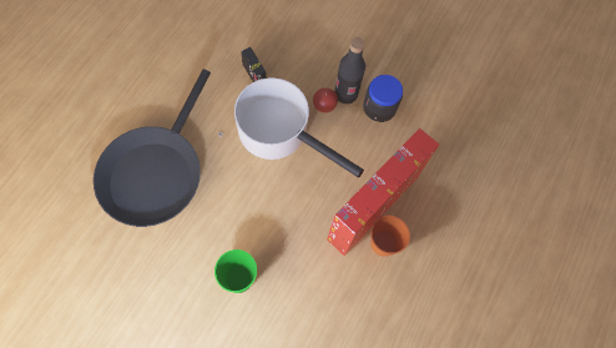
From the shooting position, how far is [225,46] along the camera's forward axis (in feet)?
4.81

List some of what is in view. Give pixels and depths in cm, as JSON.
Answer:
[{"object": "cup", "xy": [389, 236], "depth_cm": 131.3}, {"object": "pan", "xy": [150, 171], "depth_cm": 133.8}, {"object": "bottle", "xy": [351, 72], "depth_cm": 128.7}, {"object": "box", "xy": [252, 65], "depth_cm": 137.3}]

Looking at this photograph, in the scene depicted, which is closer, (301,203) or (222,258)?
(222,258)

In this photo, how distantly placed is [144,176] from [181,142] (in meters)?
0.12

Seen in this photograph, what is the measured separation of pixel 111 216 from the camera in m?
1.26

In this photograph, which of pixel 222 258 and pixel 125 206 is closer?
pixel 222 258

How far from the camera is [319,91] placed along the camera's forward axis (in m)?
1.38

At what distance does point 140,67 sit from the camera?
4.703 feet

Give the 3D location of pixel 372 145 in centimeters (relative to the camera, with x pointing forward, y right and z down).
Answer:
(139.1, 15.4, -7.1)

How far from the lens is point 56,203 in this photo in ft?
4.29

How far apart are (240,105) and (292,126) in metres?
0.14

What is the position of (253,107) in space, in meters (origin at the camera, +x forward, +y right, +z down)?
(1.405, -0.134, -0.164)

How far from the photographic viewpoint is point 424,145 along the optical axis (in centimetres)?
117.4

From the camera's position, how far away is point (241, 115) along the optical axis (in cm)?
138.8

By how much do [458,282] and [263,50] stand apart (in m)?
0.73

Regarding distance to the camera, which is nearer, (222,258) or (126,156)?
(222,258)

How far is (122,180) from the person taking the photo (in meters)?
1.33

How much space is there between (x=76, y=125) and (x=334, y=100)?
62.6 cm
